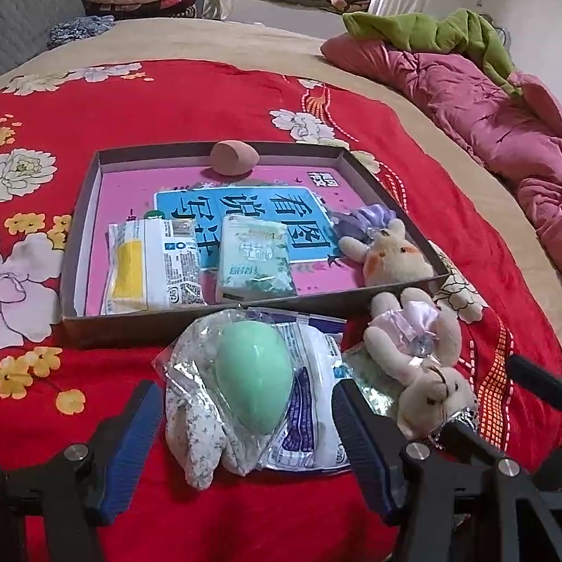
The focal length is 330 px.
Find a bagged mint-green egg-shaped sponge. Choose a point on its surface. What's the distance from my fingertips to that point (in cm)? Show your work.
Where the fingertips would meet: at (248, 385), depth: about 13.1 cm
Bagged mint-green egg-shaped sponge: at (251, 363), depth: about 16.1 cm
Ahead = object depth - fingertip depth = 16.1 - 13.1 = 3.0 cm
Right of the fingertips: about 0.1 cm
Down from the fingertips: about -0.3 cm
Total distance = sqrt(ahead^2 + right^2 + down^2) = sqrt(3.0^2 + 0.1^2 + (-0.3)^2) = 3.0 cm
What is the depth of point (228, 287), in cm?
21.0
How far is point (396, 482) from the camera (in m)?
0.063
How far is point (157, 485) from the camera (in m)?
0.158
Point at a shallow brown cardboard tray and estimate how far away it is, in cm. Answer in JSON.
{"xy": [146, 327], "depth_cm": 19.4}
